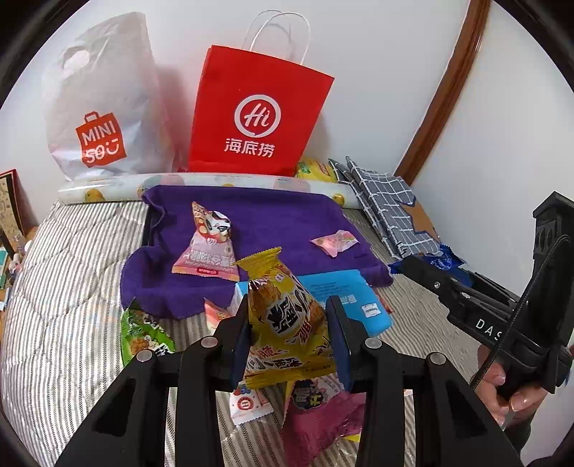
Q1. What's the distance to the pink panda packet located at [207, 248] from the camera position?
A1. I'd say 239 mm.

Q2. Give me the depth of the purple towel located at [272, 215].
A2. That's 383 mm.

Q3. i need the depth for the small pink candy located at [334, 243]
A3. It's roughly 345 mm from the lens.

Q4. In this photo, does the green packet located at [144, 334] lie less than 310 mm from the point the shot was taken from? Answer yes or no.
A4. yes

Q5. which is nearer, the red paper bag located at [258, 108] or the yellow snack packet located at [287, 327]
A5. The closer one is the yellow snack packet.

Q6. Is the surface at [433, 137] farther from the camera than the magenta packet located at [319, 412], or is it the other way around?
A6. The surface at [433, 137], it's more distant.

